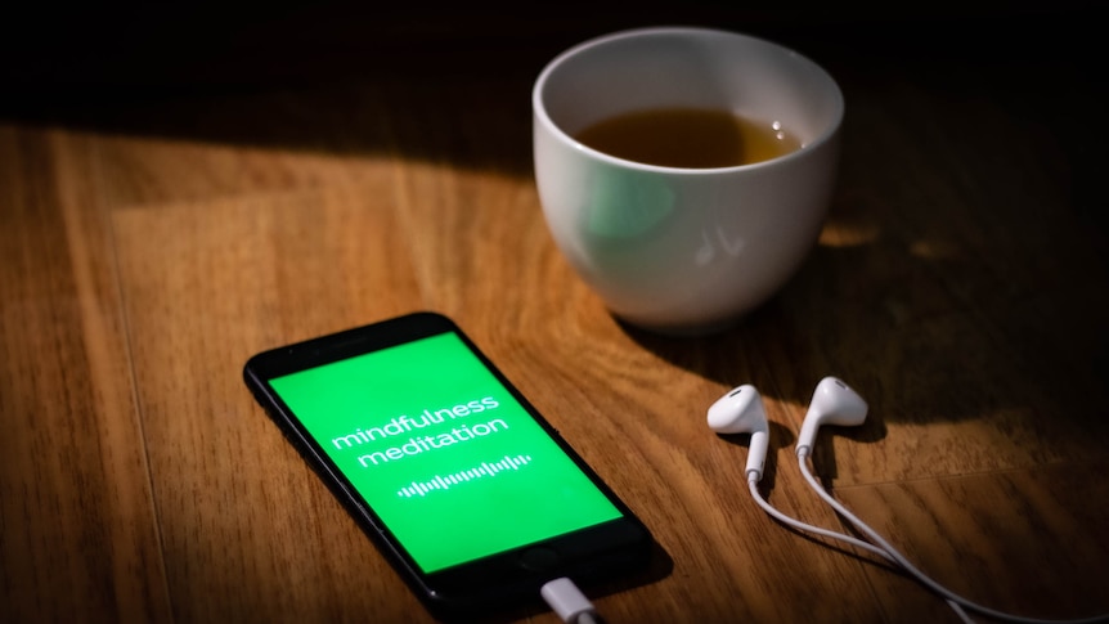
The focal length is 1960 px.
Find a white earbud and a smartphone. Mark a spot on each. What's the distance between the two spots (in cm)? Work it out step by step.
White earbud: pixel (744, 422), depth ~ 62.1 cm
Smartphone: pixel (448, 463), depth ~ 60.7 cm
Offset in the image plane ~ 9.4 cm
Depth offset = 62.1 - 60.7 = 1.4 cm
Distance = sqrt(offset in the image plane**2 + depth offset**2) = sqrt(9.4**2 + 1.4**2) = 9.5 cm
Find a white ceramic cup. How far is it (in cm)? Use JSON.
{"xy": [683, 210], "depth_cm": 61.4}
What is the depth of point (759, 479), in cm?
60.9
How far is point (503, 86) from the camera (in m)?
0.834
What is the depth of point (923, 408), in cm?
64.1
